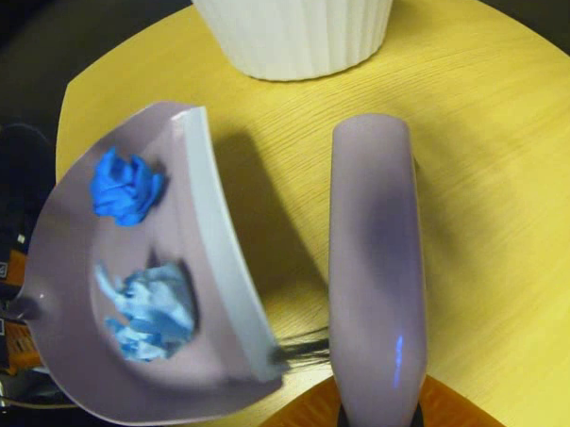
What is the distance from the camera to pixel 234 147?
298mm

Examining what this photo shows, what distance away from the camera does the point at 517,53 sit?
0.268 meters

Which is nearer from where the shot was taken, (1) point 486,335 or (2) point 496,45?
(1) point 486,335

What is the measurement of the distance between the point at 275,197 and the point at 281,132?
77mm

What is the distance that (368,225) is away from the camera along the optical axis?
0.328ft

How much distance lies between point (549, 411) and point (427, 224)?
257 millimetres

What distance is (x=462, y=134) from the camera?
0.825ft

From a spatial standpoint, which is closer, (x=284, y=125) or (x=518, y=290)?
(x=518, y=290)

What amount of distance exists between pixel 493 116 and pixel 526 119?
1.73 inches

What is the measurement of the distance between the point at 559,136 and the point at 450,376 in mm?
319

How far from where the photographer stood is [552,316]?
17.8 centimetres

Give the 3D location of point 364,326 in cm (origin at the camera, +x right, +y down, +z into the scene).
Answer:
(2.4, 4.0, 8.5)

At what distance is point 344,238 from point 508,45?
43.0 centimetres

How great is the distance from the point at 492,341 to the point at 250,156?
296 millimetres

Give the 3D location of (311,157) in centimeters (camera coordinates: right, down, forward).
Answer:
(2.2, -5.8, 27.3)

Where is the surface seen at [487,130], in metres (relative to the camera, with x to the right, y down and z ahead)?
(0.195, -0.107, 0.247)

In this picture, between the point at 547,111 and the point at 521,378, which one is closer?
the point at 521,378

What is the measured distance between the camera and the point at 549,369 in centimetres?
16.1

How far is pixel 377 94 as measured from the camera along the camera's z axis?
27.9 centimetres

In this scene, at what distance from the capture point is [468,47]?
28.1 centimetres

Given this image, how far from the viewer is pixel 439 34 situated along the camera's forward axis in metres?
0.294
